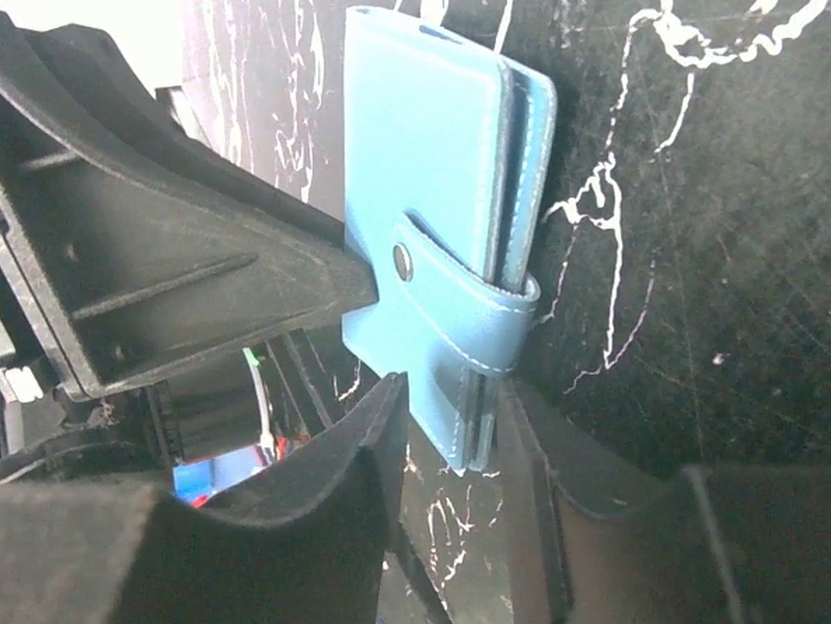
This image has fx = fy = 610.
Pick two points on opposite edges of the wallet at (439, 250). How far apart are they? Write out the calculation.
Physical size ≈ 10.3 cm
Opposite edges: (427, 436), (453, 34)
Size in pixels = sqrt((453 - 427)^2 + (436 - 34)^2) = 403 px
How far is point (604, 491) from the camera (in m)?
0.08
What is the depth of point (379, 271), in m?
0.17
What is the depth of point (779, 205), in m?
0.09
